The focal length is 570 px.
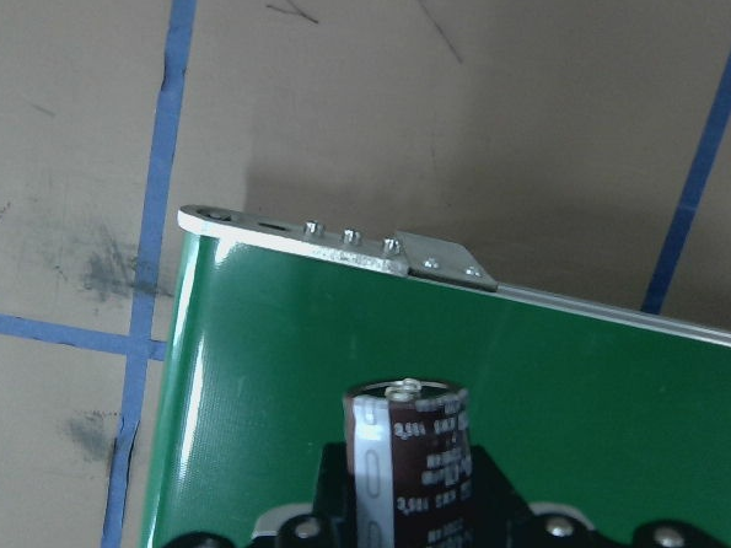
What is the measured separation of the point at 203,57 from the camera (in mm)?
246

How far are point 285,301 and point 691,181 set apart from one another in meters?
0.20

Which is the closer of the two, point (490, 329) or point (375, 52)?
point (490, 329)

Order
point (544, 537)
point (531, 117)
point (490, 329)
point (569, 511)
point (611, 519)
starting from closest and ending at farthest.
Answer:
point (544, 537), point (569, 511), point (490, 329), point (611, 519), point (531, 117)

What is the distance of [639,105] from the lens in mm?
256

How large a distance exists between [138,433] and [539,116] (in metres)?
0.25

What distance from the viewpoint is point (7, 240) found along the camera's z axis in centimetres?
26.3

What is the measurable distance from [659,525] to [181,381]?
0.520 feet

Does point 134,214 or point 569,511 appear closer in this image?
point 569,511

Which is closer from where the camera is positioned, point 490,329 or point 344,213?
point 490,329

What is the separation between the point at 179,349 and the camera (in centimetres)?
20.5

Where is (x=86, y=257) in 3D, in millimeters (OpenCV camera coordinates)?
(-131, -8, 266)

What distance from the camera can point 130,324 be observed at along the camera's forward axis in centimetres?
27.5

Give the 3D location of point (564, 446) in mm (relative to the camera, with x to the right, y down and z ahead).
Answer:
(78, 67, 222)

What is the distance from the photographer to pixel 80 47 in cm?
24.3

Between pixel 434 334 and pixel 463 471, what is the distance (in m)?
0.08

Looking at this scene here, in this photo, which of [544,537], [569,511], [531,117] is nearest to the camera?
[544,537]

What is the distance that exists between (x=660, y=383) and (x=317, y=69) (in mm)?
190

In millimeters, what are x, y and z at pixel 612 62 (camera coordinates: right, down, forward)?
(109, -94, 251)

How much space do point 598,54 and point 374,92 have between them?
10.1 cm

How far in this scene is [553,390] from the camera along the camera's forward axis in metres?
0.22

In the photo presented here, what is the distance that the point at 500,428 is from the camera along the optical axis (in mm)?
219

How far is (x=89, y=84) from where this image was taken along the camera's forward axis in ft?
0.81
